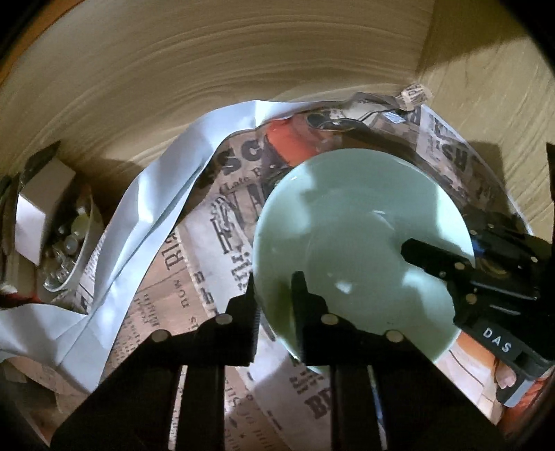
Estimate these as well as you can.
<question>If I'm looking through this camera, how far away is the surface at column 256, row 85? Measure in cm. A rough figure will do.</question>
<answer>Estimated at 17 cm.</answer>
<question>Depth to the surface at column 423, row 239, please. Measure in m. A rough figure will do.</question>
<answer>The depth is 0.14 m.</answer>
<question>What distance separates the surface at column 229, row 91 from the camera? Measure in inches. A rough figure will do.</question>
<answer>6 in.</answer>
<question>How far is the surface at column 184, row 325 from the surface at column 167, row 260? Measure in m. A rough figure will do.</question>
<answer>It comes to 0.05 m.</answer>
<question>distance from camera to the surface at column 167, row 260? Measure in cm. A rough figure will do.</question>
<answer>15 cm from the camera.</answer>
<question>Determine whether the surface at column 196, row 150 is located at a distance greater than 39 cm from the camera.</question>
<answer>no</answer>
